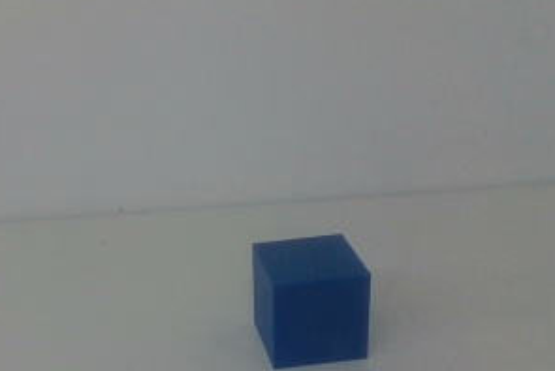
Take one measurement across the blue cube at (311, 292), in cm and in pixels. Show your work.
Actual size ≈ 6.7 cm
Opposite edges: (305, 238), (319, 363)
Size in pixels = √((319 - 305)² + (363 - 238)²) = 126 px
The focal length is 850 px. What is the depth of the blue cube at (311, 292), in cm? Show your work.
Depth = focal length × actual size / size in pixels = 850 × 6.7 / 126 = 45.2 cm
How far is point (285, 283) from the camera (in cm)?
42.0
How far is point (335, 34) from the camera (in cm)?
59.5
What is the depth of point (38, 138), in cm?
63.0
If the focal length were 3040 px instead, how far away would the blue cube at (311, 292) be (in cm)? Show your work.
Depth = focal length × actual size / size in pixels = 3040 × 6.7 / 126 = 161.7 cm
